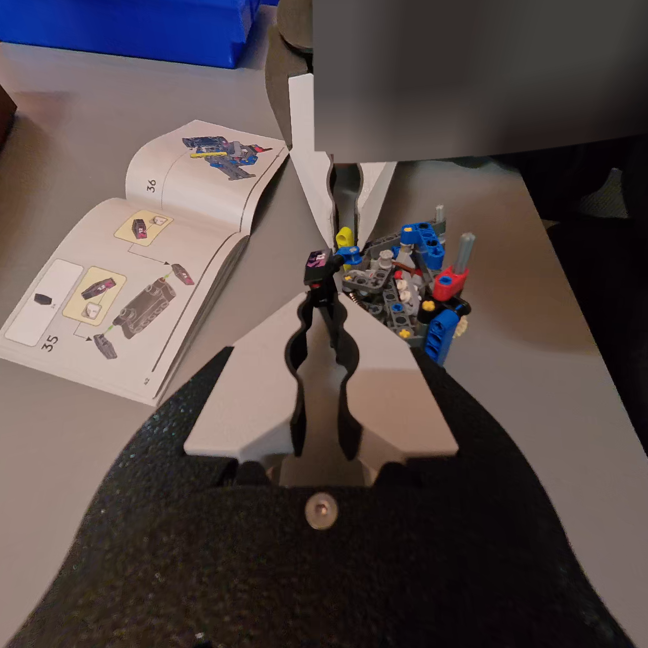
Estimate the real-world distance between pixel (347, 611) and pixel (274, 388). Report lengths in m. Format: JSON
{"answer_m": 0.050}
nearer the camera? pixel (131, 101) or pixel (600, 494)
Format: JSON
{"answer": "pixel (600, 494)"}
Report the depth value at pixel (584, 565). Report lengths in m. Format: JSON
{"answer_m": 0.137}
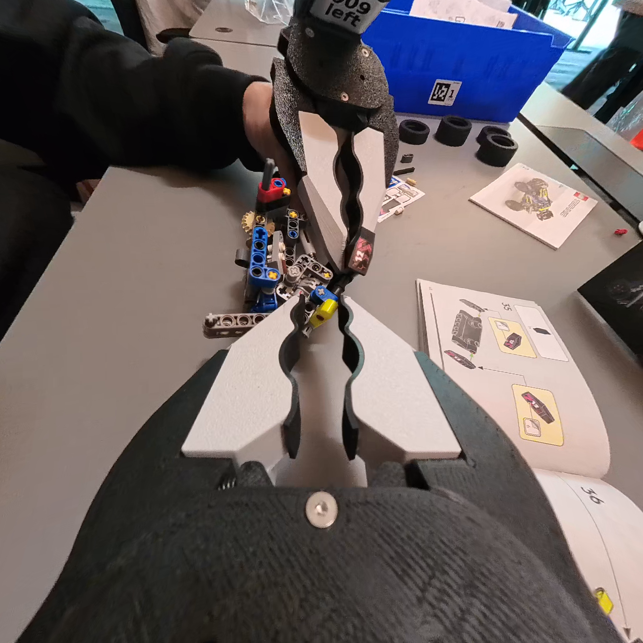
Estimate the real-world distance between pixel (598, 581) and pixel (119, 182). Report lengths in m. Format: JSON
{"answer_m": 0.433}
nearer the camera? pixel (105, 23) or pixel (280, 287)
Format: JSON
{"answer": "pixel (280, 287)"}
Report the depth value at pixel (119, 182). Report lengths in m. Format: JSON
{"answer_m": 0.264}
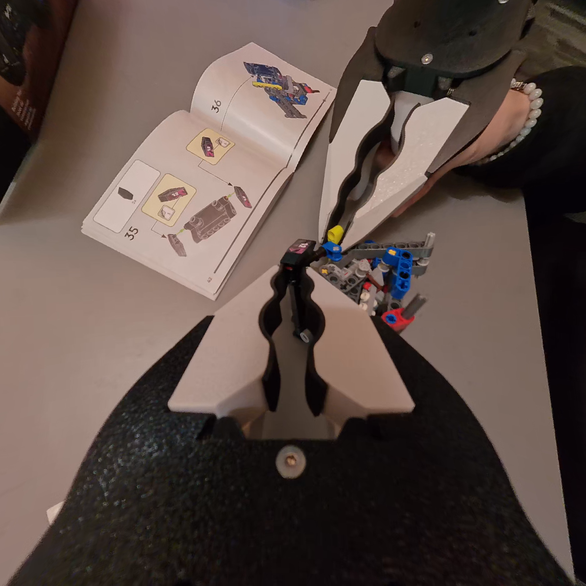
Estimate the real-world distance between pixel (265, 430) and pixel (8, 394). Report lengths in m. Format: JSON
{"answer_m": 0.148}
nearer the camera? pixel (310, 45) or pixel (349, 396)
Format: JSON
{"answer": "pixel (349, 396)"}
Report the depth value at pixel (381, 63). Report lengths in m. Format: JSON
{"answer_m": 0.149}
